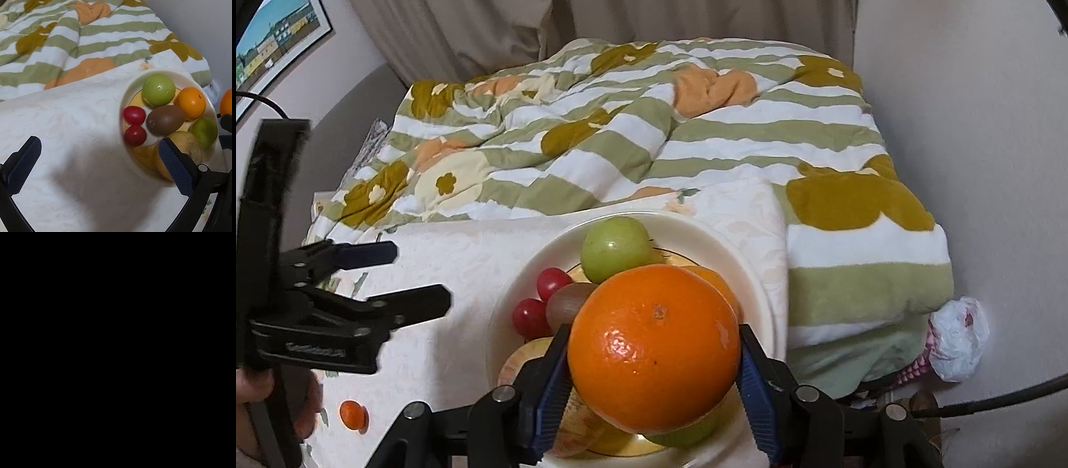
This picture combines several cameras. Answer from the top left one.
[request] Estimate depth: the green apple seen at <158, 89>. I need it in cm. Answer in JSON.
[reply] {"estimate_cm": 19.9}
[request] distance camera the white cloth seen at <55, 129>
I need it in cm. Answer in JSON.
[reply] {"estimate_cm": 20.3}
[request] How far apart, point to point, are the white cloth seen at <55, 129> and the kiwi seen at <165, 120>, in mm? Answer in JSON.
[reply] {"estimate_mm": 162}
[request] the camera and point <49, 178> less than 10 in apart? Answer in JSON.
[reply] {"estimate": true}
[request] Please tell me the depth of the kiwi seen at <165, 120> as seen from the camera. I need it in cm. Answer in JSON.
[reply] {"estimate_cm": 18.1}
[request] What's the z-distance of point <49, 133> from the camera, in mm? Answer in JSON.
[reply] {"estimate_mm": 199}
